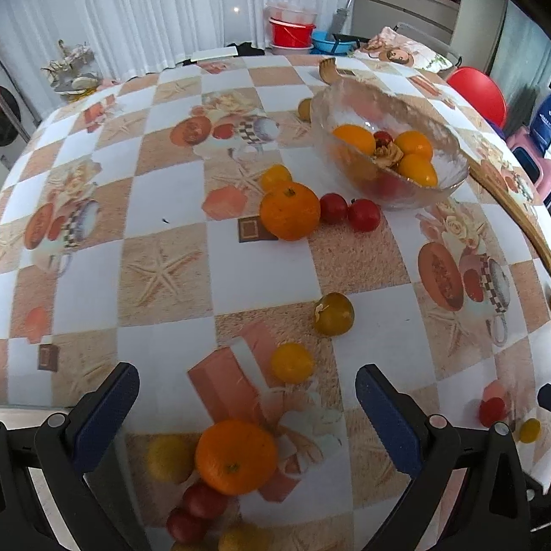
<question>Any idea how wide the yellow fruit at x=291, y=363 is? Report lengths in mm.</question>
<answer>Roughly 24 millimeters.</answer>
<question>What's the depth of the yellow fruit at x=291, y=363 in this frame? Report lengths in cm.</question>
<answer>Roughly 12.3 centimeters.</answer>
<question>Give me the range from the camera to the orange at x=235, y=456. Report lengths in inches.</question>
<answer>Roughly 3.7 inches.</answer>
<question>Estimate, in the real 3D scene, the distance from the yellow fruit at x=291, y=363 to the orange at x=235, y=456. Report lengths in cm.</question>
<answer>Roughly 5.2 centimeters.</answer>
